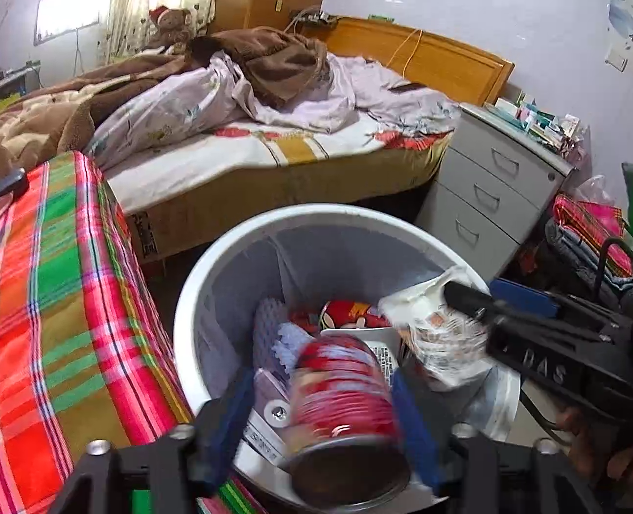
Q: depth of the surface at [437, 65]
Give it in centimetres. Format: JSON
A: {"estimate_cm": 110.6}
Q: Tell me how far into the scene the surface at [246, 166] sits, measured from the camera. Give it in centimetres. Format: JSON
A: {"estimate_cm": 57.7}
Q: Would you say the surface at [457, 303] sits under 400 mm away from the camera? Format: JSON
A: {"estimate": true}
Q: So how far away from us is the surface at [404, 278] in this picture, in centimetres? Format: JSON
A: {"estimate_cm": 27.9}
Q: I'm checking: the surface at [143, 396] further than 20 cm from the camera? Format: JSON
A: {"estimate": false}
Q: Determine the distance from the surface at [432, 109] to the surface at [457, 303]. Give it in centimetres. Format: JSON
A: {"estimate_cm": 103.5}
